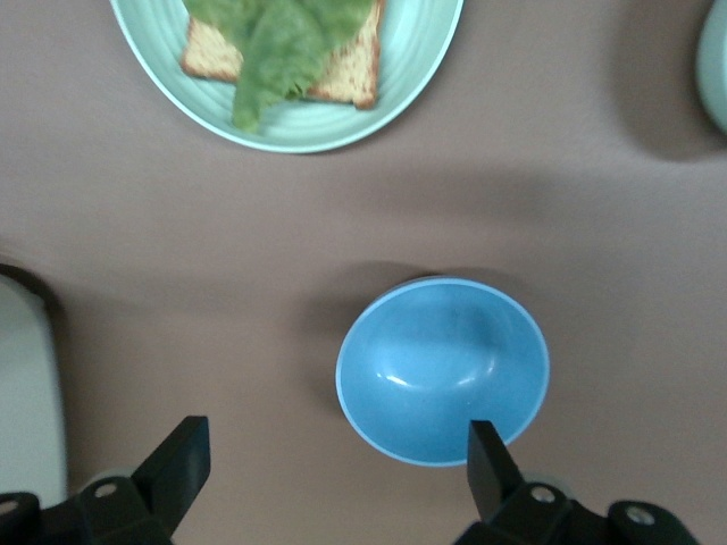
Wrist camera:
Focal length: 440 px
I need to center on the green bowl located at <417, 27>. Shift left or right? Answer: From what I can see, right.
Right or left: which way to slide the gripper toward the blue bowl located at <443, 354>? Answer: Right for the blue bowl located at <443, 354>.
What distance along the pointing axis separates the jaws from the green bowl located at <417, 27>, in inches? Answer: 4.6 inches more.
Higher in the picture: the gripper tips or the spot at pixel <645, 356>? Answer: In the picture, the spot at pixel <645, 356> appears higher than the gripper tips.
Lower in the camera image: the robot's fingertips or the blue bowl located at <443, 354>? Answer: In the camera image, the robot's fingertips appear lower than the blue bowl located at <443, 354>.
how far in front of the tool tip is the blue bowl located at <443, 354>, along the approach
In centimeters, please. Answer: That'd be 16.5 centimeters.
